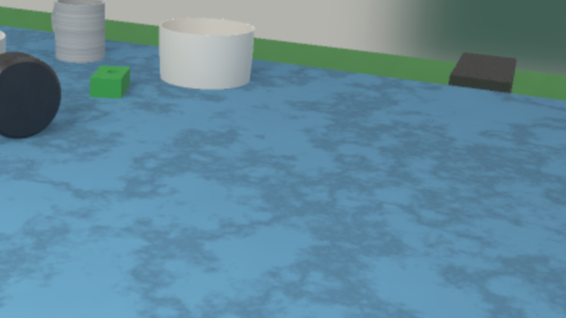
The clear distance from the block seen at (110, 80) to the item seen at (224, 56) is 5 cm.
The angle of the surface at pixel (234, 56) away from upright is 2 degrees.
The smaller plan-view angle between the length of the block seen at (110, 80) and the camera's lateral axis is 88 degrees.
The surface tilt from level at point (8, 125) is 89 degrees.
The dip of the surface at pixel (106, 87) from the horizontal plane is 90 degrees.
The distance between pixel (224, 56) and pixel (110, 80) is 15 cm.
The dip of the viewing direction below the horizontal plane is 20 degrees.
